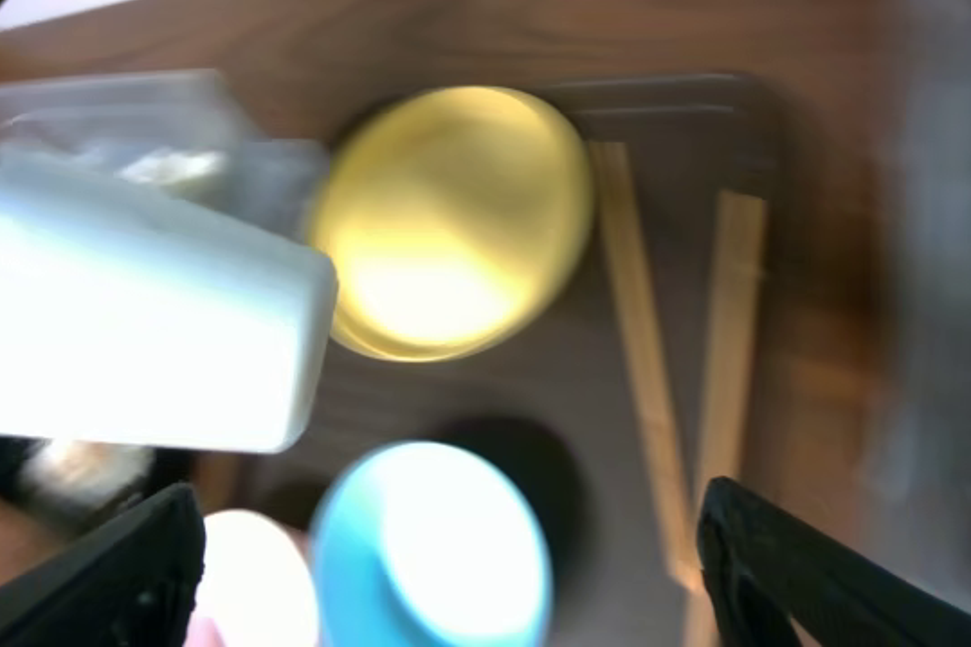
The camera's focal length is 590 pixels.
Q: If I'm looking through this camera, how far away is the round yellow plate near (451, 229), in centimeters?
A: 37.4
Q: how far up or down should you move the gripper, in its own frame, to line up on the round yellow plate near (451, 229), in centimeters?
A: 3.2 down
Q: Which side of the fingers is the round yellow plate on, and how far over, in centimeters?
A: 0.6 to the right
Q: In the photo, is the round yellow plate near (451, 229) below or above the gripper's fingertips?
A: above
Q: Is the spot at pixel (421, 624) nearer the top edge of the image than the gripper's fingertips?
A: no
